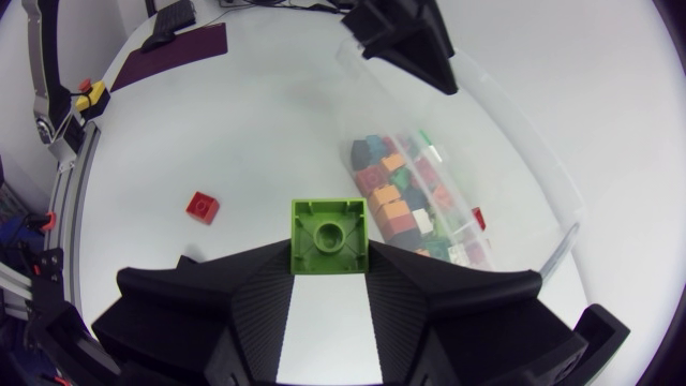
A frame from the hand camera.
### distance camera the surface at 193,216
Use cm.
26.5cm

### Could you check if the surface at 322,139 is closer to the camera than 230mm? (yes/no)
no

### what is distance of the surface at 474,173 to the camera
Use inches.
11.8in

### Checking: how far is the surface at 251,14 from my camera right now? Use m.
0.664m

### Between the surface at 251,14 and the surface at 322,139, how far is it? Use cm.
64.1cm

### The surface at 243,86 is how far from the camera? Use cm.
43.3cm

